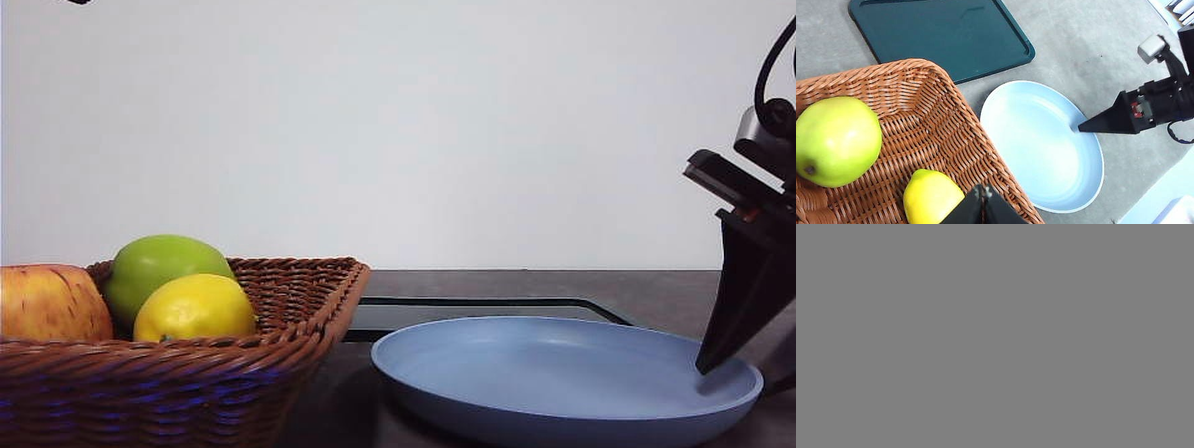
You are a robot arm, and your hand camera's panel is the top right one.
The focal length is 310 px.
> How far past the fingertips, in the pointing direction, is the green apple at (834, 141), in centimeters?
Around 11.4 centimeters forward.
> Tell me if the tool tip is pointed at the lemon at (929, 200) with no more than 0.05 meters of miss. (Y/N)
N.
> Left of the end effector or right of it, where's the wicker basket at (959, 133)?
Left for the wicker basket at (959, 133).
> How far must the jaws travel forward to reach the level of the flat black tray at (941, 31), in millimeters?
About 378 millimeters, forward only.
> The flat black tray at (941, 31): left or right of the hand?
Left.
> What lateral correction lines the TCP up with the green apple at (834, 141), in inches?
Roughly 4.7 inches left for the green apple at (834, 141).
